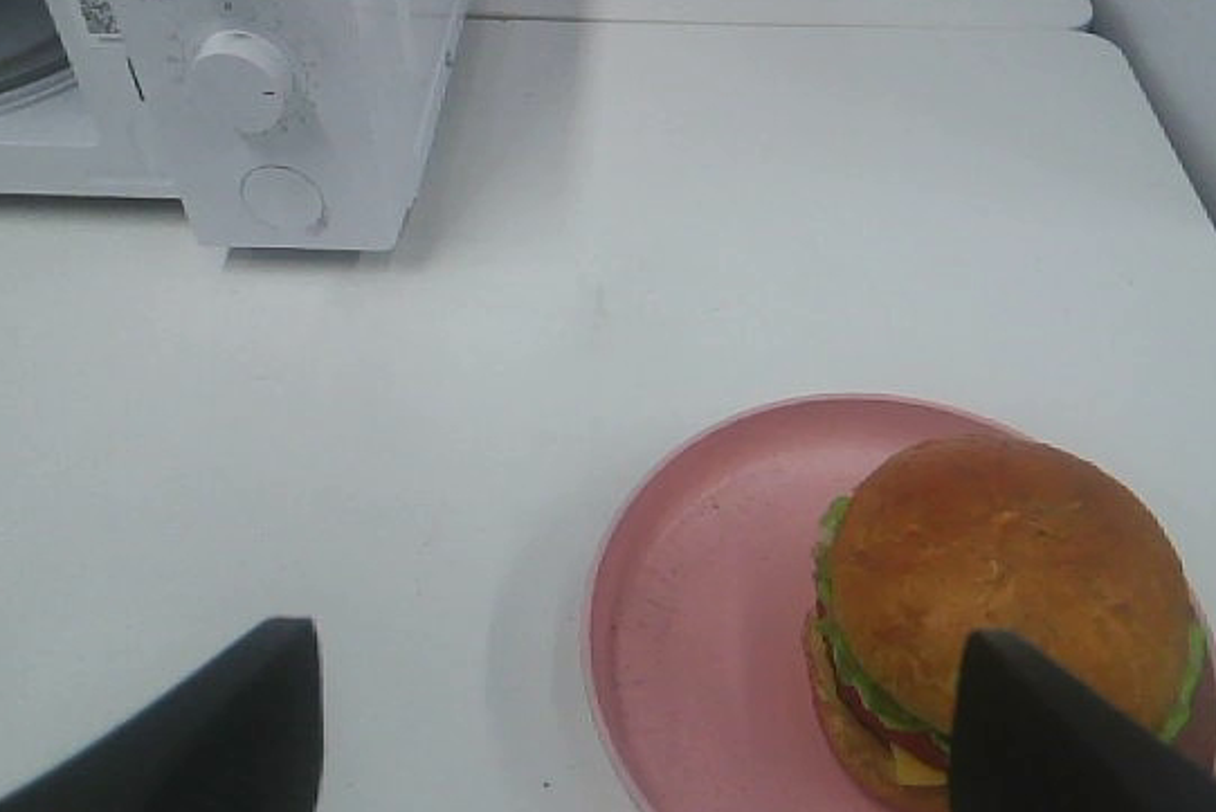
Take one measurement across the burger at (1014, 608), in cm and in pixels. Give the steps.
Physical span ≈ 11.1 cm
Opposite edges: (811, 678), (1177, 552)
Span in the image = √((1177 - 811)² + (678 - 552)²) = 387 px
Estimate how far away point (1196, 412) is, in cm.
47.8
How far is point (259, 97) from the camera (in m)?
0.45
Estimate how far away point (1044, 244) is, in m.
0.55
